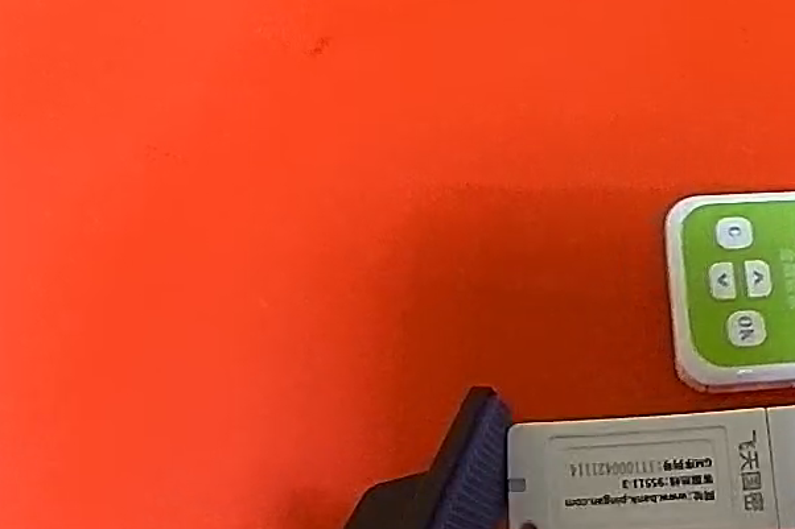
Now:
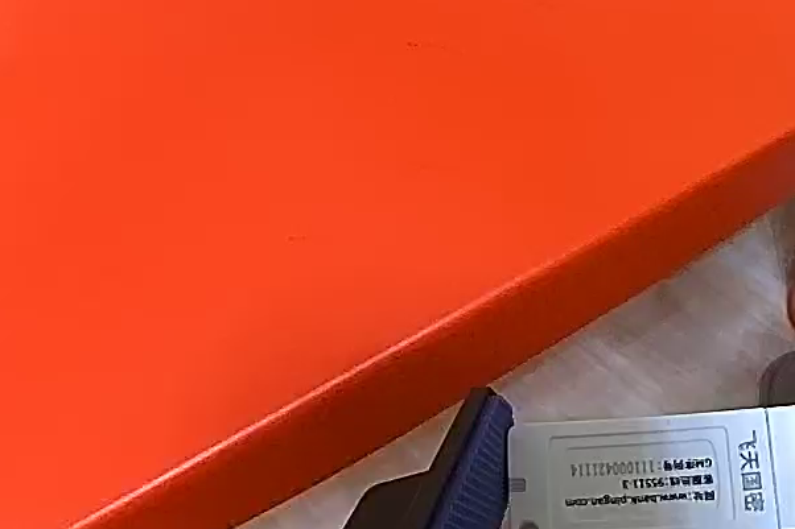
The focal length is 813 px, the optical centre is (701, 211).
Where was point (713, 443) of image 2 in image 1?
moved
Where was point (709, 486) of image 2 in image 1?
moved
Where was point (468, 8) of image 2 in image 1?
out of view
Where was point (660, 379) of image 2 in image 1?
out of view
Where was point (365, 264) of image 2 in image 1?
out of view
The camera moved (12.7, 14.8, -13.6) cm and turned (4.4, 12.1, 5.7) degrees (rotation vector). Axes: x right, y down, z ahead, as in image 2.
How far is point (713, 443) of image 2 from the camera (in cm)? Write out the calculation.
In image 1: it moved, so can't triangulate
Depth: about 11.5 cm
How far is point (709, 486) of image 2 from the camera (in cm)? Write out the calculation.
In image 1: it moved, so can't triangulate
Depth: about 11.2 cm
